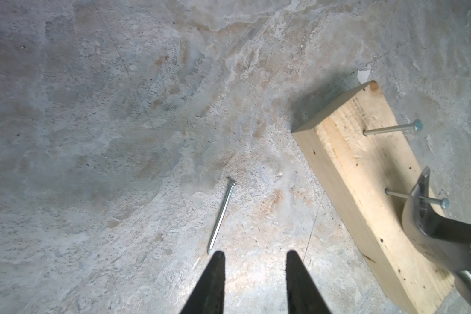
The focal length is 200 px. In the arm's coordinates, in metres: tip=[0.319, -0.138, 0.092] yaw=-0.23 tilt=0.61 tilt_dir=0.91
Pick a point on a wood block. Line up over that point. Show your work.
Wood block: pixel (353, 172)
Spot straight below the gripper: (228, 213)
Error right in the image ~ 0.100 m
Error up in the image ~ 0.034 m
Image right, in the arm's axes = (cos(yaw), sin(yaw)) = (cos(-0.23), sin(-0.23)) = (0.974, -0.228)
Image up, in the arm's axes = (-sin(yaw), cos(yaw)) = (0.228, 0.974)
Move = error right * image right + error up * image up = 0.100 * (0.974, -0.228) + 0.034 * (0.228, 0.974) = (0.105, 0.010) m
New position = tip + move = (0.319, -0.138) + (0.105, 0.010) = (0.424, -0.128) m
Length of the move = sqrt(0.105**2 + 0.010**2) = 0.105 m
Lined up before the move (within 0.02 m)? 0.105 >= 0.02, so no
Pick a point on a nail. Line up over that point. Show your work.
Nail: pixel (397, 194)
Spot straight below the gripper: (228, 213)
Error right in the image ~ 0.139 m
Error up in the image ~ 0.016 m
Image right, in the arm's axes = (cos(yaw), sin(yaw)) = (cos(-0.23), sin(-0.23)) = (0.974, -0.228)
Image up, in the arm's axes = (-sin(yaw), cos(yaw)) = (0.228, 0.974)
Move = error right * image right + error up * image up = 0.139 * (0.974, -0.228) + 0.016 * (0.228, 0.974) = (0.139, -0.016) m
New position = tip + move = (0.319, -0.138) + (0.139, -0.016) = (0.458, -0.154) m
Length of the move = sqrt(0.139**2 + (-0.016)**2) = 0.140 m
Lined up before the move (within 0.02 m)? 0.140 >= 0.02, so no
